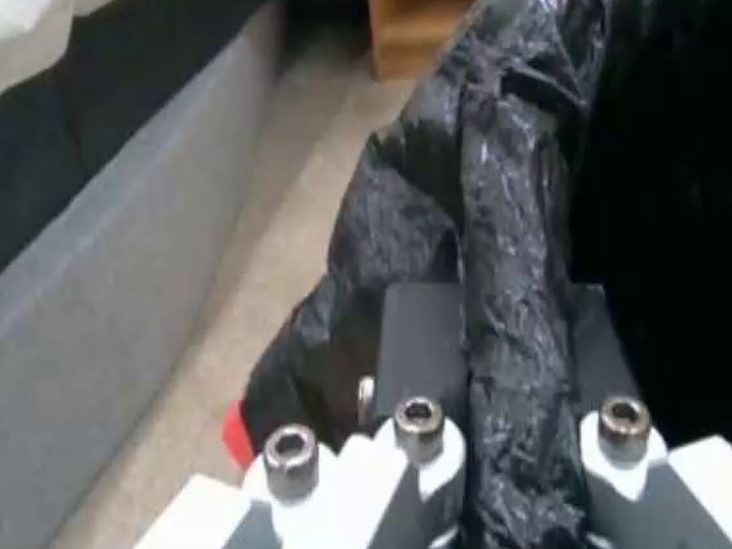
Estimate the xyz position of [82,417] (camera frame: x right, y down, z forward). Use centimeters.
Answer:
(-25.1, 9.5, 59.1)

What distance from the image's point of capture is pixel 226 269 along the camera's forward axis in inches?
33.55

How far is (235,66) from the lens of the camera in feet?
2.93

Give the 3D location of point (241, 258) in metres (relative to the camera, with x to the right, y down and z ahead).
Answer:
(-0.163, -0.017, 0.868)

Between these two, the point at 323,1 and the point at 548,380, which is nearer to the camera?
the point at 548,380

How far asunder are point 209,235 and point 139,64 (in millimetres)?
169

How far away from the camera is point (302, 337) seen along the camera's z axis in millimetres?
144

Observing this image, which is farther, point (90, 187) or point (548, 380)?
point (90, 187)

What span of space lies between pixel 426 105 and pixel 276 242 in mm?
769

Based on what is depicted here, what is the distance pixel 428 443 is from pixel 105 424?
0.59 meters

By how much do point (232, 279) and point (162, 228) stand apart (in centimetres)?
16.5

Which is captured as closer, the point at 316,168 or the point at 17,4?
the point at 17,4

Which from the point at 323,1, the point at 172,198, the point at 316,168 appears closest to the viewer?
the point at 172,198

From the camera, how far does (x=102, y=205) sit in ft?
2.01

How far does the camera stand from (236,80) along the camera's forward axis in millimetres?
893

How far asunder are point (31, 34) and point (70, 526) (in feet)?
1.06

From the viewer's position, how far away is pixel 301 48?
4.537 ft

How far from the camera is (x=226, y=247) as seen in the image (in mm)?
885

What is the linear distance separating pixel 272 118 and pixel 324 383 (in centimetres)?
105.5

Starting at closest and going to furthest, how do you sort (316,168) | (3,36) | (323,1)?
(3,36)
(316,168)
(323,1)

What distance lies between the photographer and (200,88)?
2.595 ft

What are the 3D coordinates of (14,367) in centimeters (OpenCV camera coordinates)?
(-26.8, 5.3, 51.6)

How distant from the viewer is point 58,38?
53.3 centimetres
